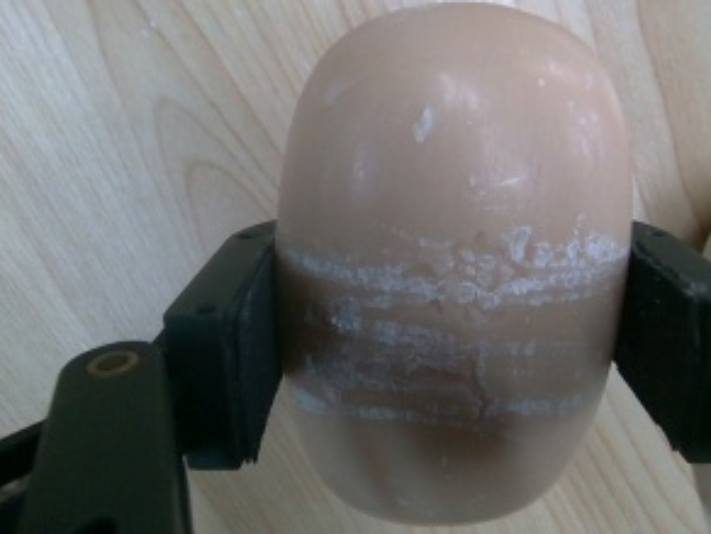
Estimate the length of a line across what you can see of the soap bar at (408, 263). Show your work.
Real size ≈ 5.5 cm
Edge pixels: (276, 263), (624, 263)
Size in pixels = 624 - 276 = 348 px
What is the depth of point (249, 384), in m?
0.074
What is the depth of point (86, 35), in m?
0.114
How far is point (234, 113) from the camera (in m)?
0.123
